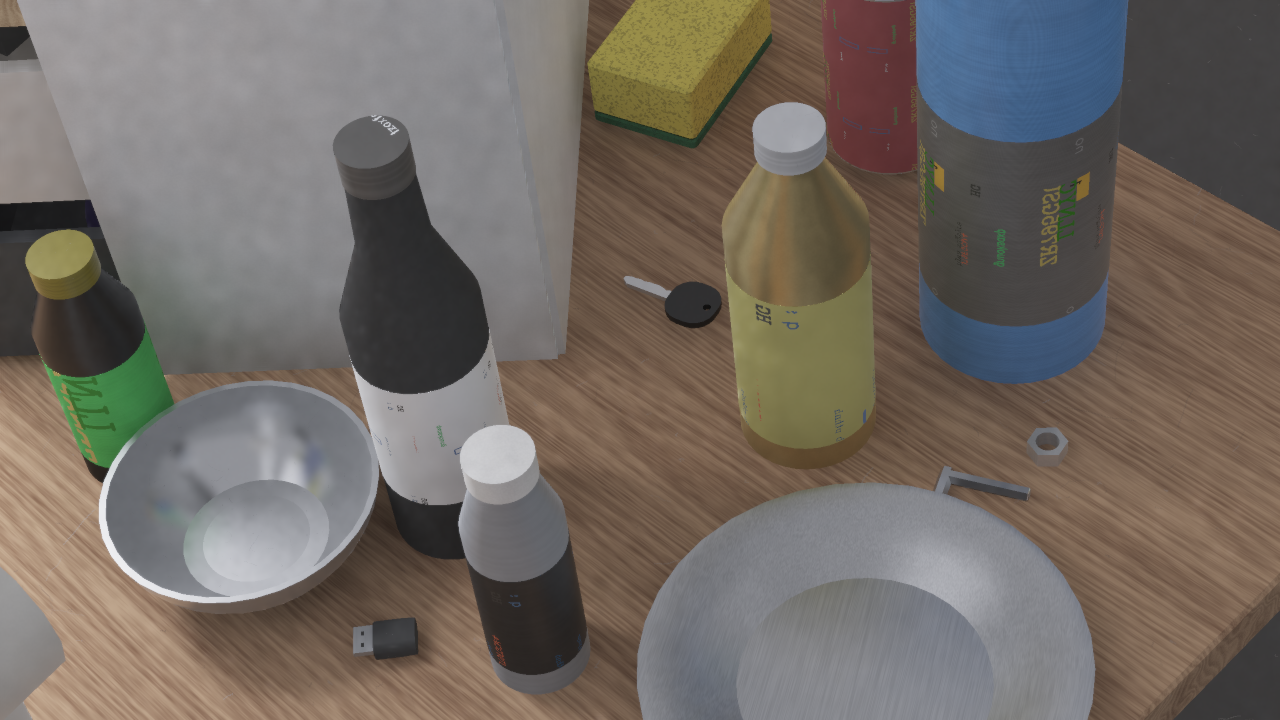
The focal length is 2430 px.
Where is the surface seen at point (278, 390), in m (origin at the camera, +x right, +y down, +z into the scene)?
(-0.167, 0.014, 1.122)

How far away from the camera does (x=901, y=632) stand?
41.03 inches

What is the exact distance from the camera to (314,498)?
1.122 meters

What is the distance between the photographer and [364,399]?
1034 millimetres

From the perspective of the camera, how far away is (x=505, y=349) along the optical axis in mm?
1167

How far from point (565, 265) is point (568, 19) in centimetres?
13.9

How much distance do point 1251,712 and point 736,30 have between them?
94.5cm

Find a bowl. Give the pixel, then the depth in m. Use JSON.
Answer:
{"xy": [240, 496], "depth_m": 1.127}

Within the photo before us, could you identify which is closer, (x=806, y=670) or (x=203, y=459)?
(x=806, y=670)

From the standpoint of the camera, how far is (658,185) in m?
1.243

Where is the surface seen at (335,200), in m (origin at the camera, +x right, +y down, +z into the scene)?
(-0.137, -0.072, 1.094)

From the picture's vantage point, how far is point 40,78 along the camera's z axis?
105.9cm

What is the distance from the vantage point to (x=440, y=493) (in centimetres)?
106.0

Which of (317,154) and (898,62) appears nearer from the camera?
(317,154)

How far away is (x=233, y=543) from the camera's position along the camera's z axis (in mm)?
1109

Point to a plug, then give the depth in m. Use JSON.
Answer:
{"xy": [386, 639], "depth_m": 1.058}

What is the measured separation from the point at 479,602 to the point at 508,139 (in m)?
0.205

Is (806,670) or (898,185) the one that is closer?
(806,670)

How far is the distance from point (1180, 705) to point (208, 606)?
0.419 m
